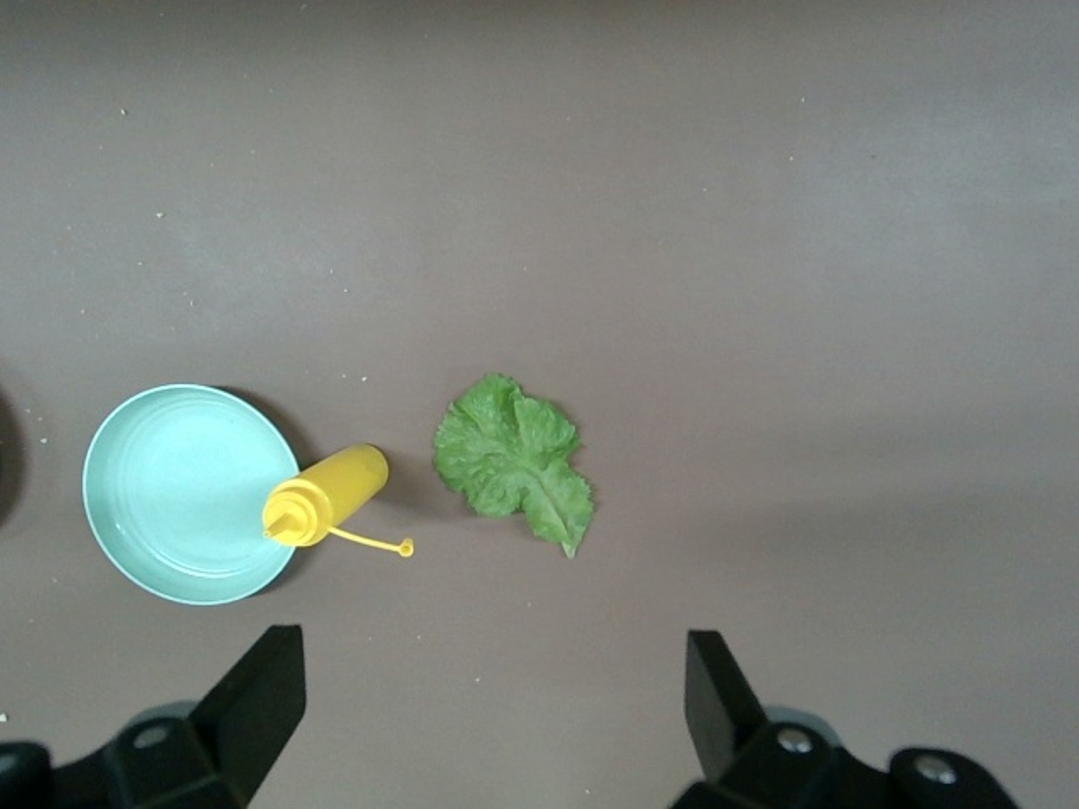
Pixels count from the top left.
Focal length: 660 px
<question>If the robot clears objects from left to right in the image, which does it pick first, the yellow squeeze bottle at (305, 509) or the leaf?</question>
<answer>The yellow squeeze bottle.</answer>
<question>Which direction should the leaf be nudged, right or left, to bring it sideways toward the yellow squeeze bottle at (305, 509) in the picture?</question>
<answer>Left.</answer>
